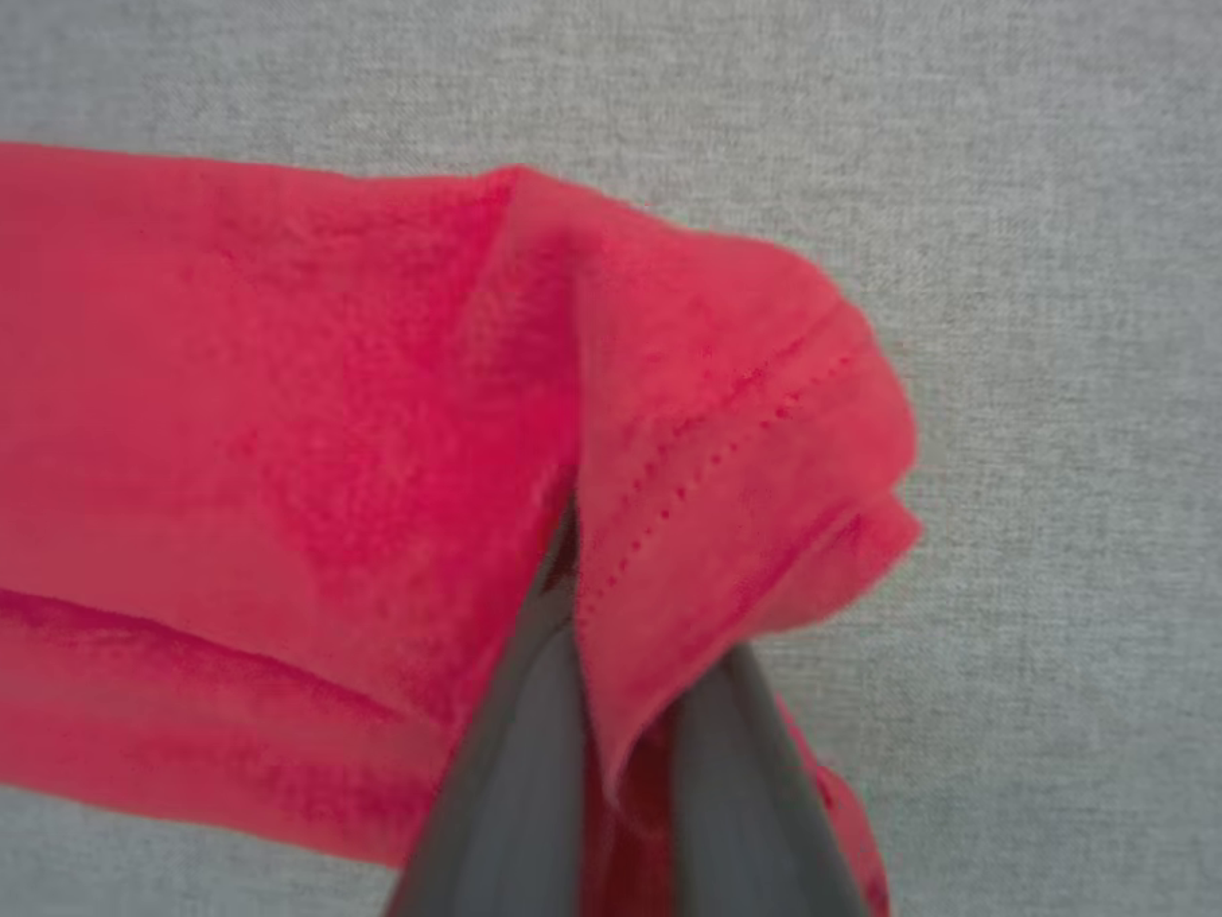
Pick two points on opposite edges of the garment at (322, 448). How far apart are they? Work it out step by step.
Physical size ≈ 13.4 cm
Endpoints: (302, 843), (336, 175)
Size in the image = √((336 - 302)² + (843 - 175)²) = 669 px
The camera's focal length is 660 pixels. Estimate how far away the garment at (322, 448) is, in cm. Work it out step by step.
Depth = focal length · physical size / size in the image = 660 · 13.4 / 669 = 13.2 cm
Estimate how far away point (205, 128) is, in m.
0.133
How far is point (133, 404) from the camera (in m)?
0.132
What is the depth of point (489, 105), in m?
0.130
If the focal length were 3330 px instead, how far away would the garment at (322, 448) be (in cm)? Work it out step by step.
Depth = focal length · physical size / size in the image = 3330 · 13.4 / 669 = 66.7 cm
